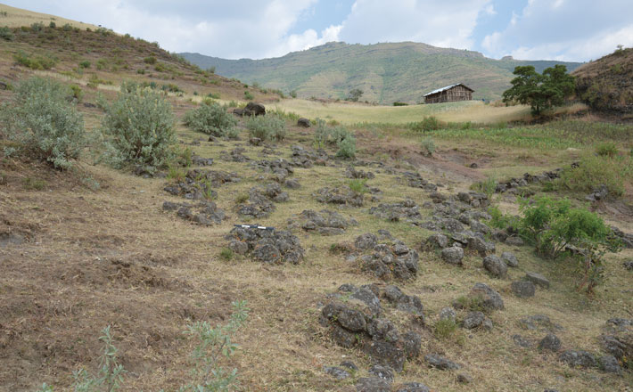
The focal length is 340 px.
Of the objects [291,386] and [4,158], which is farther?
[4,158]

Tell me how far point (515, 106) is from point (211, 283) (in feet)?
122

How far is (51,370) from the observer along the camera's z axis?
1.98 m

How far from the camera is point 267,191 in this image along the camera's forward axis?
7.00 meters

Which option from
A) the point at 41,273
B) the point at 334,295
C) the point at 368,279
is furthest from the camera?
the point at 368,279

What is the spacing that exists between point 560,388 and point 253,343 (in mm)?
2428

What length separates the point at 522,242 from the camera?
6.05m

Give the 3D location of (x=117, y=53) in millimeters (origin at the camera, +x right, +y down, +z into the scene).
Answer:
(-20404, -14653, 35281)

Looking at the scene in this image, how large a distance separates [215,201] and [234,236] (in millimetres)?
1860

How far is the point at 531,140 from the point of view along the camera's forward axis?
19703mm

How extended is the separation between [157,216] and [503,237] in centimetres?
589

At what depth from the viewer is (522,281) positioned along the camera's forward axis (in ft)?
15.2

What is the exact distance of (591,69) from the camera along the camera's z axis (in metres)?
28.1

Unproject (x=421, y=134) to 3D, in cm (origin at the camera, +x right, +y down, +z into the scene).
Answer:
(706, -418, 2322)

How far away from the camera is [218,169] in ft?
27.2

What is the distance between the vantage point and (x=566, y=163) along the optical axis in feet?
44.6

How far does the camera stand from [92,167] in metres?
6.73

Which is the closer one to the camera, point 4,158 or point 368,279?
point 368,279

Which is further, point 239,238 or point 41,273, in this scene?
point 239,238

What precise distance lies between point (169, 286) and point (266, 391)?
1.59 m

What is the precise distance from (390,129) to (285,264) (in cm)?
2091

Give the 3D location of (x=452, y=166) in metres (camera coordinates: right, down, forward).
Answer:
(5.52, -1.21, 13.98)

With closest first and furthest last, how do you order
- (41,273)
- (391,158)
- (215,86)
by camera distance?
1. (41,273)
2. (391,158)
3. (215,86)
